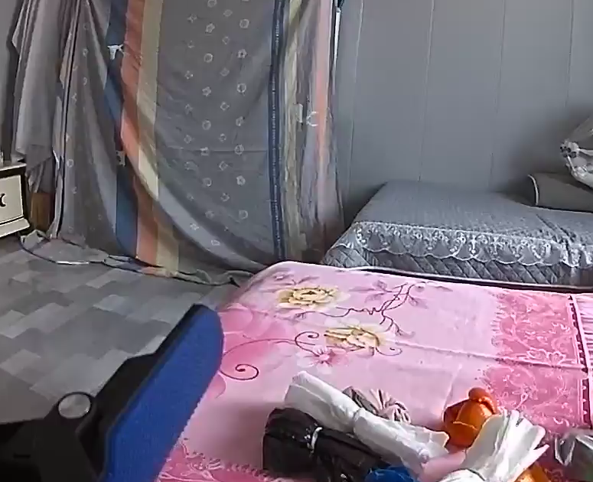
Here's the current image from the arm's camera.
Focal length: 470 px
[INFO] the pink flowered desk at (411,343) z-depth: 613 mm
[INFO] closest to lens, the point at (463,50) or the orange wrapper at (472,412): the orange wrapper at (472,412)
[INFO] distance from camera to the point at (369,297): 759 mm
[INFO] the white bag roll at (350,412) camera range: 416 mm
